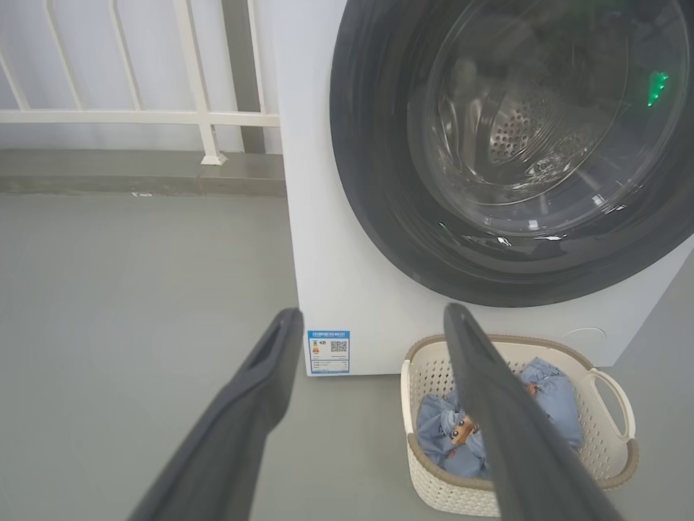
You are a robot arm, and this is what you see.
<question>Between the railing at 103,116 and the surface at 68,435, which is further from where the shot was taken?</question>
<answer>The railing at 103,116.</answer>
<question>Based on this photo, what's the distance between the railing at 103,116 and the surface at 71,193? Round it.</question>
<answer>~26 centimetres.</answer>
<question>What margin of depth does the surface at 118,459 have over the surface at 520,252? Round it.</question>
<answer>~9 centimetres.</answer>
